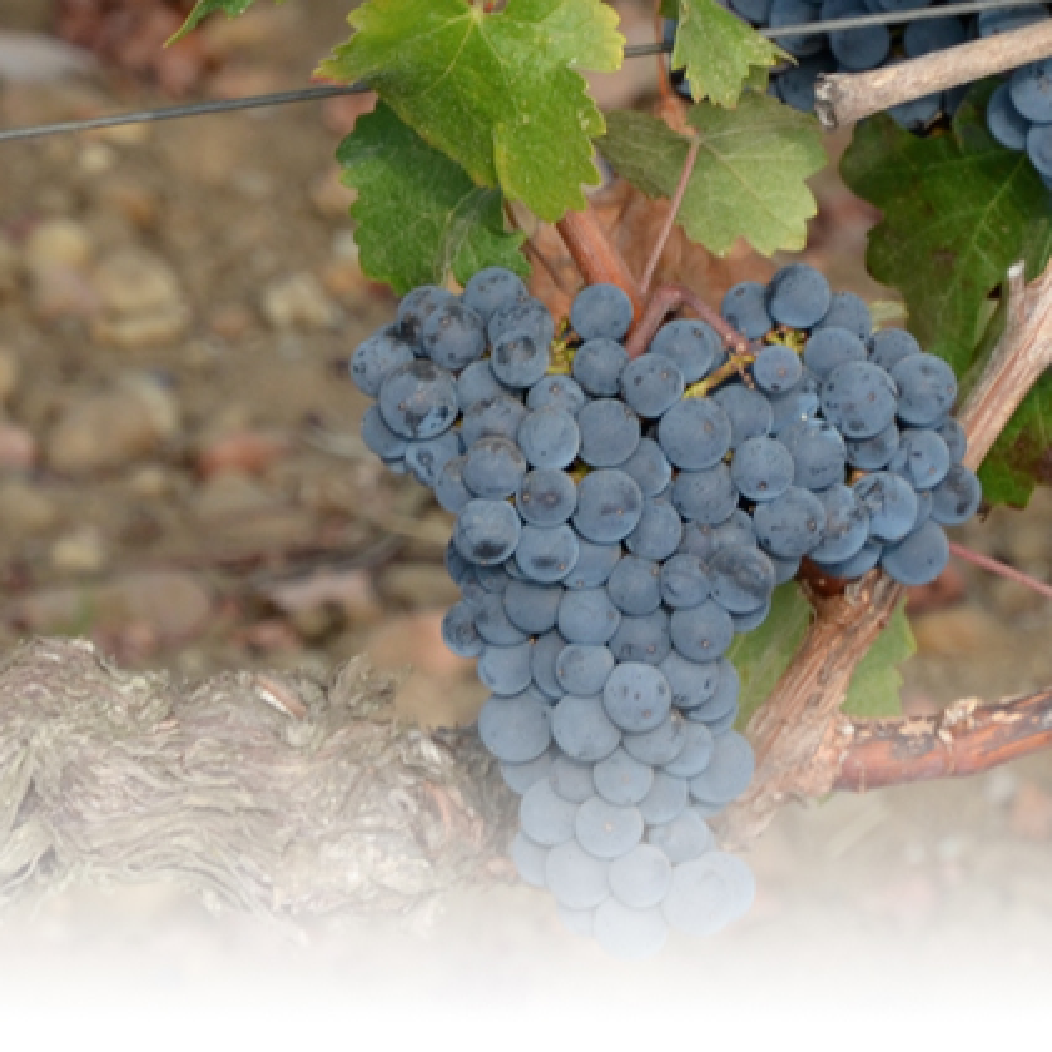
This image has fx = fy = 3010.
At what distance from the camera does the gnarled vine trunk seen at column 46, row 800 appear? 0.799 m.
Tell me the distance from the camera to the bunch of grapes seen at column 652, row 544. 0.695 m.
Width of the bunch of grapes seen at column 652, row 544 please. 0.154 m.
